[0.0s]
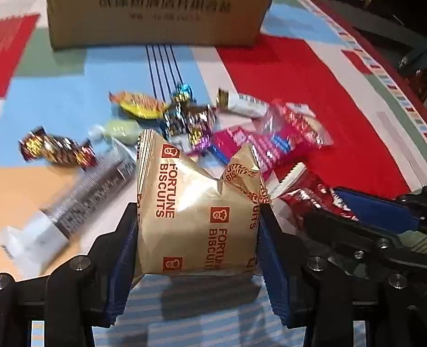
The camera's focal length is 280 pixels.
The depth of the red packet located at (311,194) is 5.9 inches.
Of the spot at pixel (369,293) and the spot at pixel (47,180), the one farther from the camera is the spot at pixel (47,180).
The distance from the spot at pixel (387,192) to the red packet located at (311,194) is 5.5 inches.
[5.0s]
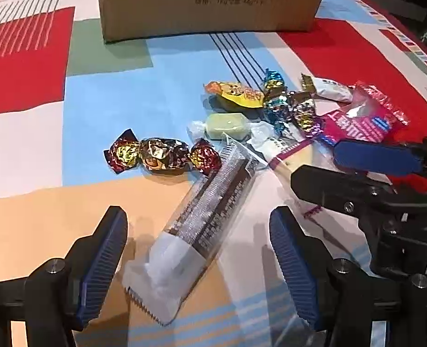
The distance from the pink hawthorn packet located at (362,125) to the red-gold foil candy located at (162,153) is 5.5 inches.
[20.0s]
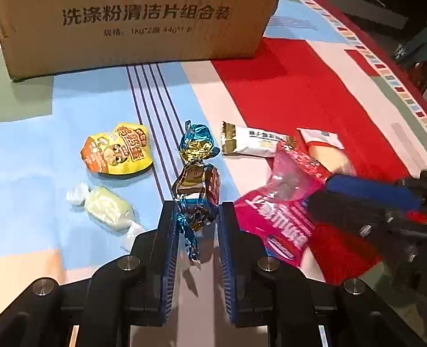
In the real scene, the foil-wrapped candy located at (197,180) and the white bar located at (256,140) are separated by 3.3 inches, point to point.
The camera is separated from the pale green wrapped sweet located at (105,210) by 5.5 inches.
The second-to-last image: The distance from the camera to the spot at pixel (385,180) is 7.5 inches.
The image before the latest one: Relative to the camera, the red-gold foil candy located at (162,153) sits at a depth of 5.9 inches.
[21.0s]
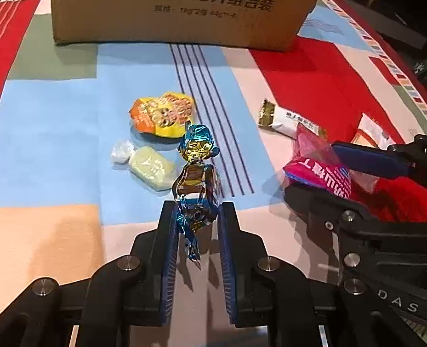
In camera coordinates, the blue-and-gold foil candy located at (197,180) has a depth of 4.8 inches.
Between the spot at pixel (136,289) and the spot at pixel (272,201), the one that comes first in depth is the spot at pixel (136,289).
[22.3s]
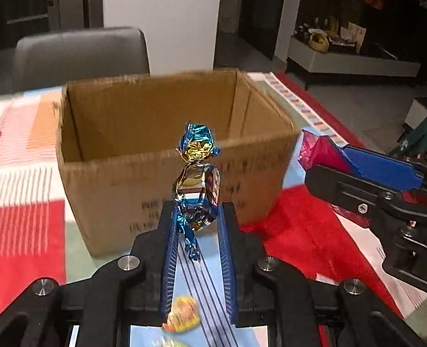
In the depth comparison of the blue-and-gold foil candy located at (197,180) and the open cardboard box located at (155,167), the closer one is the blue-and-gold foil candy.
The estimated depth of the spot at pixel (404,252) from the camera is 3.2 inches.
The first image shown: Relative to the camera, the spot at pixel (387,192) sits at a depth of 9.2 inches.
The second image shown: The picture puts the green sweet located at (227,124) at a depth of 6.8 inches.
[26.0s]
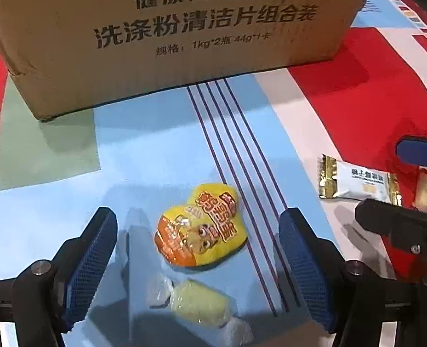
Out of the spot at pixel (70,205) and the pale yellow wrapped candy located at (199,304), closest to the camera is the pale yellow wrapped candy located at (199,304).
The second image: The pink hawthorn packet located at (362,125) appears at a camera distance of 7.1 inches.
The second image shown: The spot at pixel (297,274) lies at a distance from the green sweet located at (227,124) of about 4.3 inches.
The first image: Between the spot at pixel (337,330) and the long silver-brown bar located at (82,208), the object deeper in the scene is the long silver-brown bar located at (82,208).
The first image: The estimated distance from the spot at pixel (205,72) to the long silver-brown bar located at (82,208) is 7.0 inches.
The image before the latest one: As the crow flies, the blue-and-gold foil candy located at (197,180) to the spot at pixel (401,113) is 117.8 inches.
